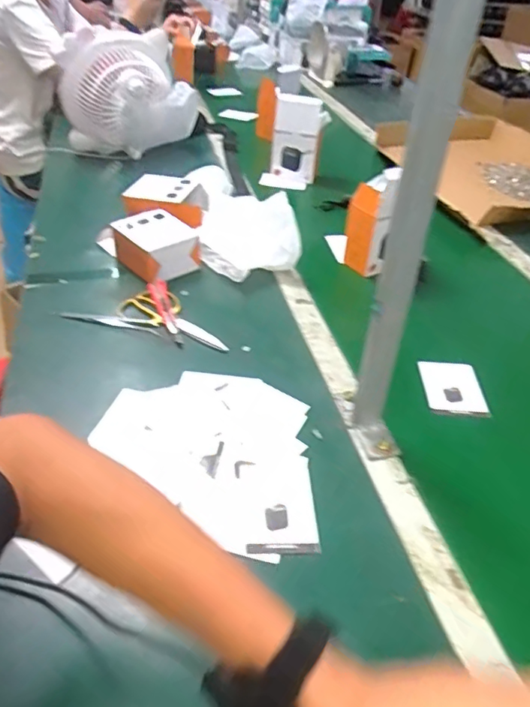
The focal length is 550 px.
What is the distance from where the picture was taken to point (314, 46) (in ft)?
5.60

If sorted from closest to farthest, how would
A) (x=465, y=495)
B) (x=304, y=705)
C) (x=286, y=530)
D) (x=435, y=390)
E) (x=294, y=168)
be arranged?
(x=304, y=705)
(x=286, y=530)
(x=465, y=495)
(x=435, y=390)
(x=294, y=168)

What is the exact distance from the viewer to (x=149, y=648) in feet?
1.57

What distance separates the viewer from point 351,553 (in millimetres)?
510

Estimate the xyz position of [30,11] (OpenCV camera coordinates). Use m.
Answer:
(-0.573, -0.835, 1.333)

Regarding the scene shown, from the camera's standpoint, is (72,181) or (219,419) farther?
(72,181)

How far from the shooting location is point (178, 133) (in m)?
1.24

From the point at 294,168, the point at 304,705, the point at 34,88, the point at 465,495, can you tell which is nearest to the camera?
the point at 304,705

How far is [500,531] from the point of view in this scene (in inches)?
22.09

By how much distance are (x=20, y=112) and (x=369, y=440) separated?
1.30 metres

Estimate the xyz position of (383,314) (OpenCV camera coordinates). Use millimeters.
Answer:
(115, -37, 529)

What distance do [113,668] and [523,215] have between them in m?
1.02

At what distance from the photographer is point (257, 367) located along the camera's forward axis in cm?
71.4

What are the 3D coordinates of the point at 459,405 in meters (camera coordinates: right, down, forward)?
(0.243, 0.065, 0.682)

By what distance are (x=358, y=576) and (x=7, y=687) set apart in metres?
0.30

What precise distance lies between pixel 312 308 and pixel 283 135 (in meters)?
0.49

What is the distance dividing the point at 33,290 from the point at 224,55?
4.790ft

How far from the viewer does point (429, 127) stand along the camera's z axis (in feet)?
1.42

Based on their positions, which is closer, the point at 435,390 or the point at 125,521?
the point at 125,521

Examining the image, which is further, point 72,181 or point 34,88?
point 34,88

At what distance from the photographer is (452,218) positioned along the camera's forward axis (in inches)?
40.36

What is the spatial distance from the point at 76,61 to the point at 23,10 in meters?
0.48

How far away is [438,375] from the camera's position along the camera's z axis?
0.72 meters
